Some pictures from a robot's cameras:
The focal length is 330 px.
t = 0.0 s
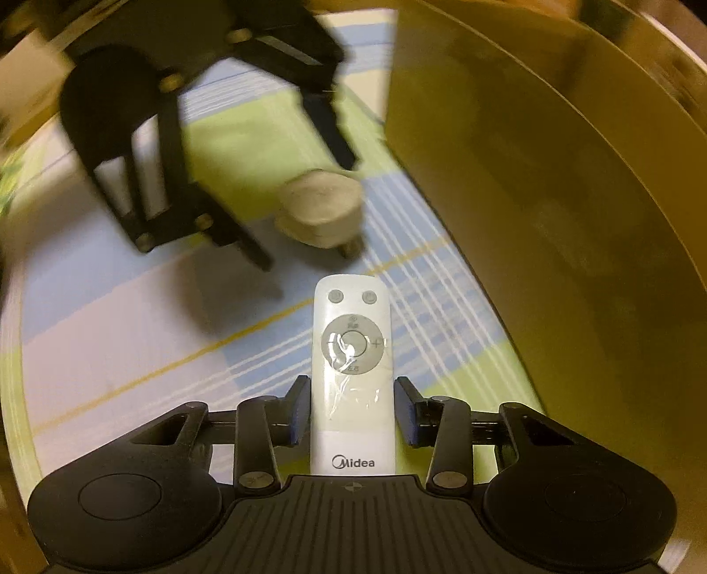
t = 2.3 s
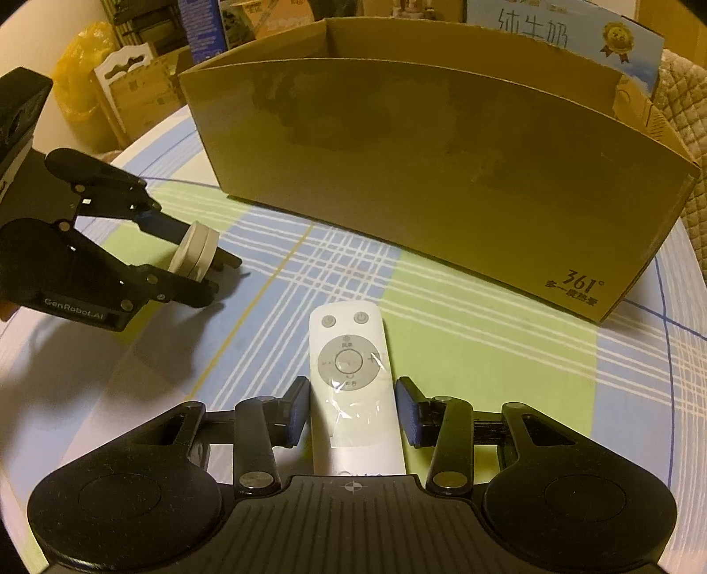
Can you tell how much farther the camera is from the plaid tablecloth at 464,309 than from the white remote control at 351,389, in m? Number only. 0.056
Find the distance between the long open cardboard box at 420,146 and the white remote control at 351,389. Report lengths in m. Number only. 0.121
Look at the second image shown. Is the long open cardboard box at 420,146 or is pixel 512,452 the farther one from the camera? long open cardboard box at 420,146
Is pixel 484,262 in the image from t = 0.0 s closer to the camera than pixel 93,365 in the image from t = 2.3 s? yep
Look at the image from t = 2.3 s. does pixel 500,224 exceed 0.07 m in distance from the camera yep
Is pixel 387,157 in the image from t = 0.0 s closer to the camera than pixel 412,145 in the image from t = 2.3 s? nope
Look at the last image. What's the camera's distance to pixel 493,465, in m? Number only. 0.125
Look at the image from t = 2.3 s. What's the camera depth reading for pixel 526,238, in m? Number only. 0.160
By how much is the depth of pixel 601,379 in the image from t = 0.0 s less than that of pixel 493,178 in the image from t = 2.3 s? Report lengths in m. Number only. 0.049
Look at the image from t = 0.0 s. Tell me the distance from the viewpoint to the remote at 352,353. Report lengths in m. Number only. 0.138
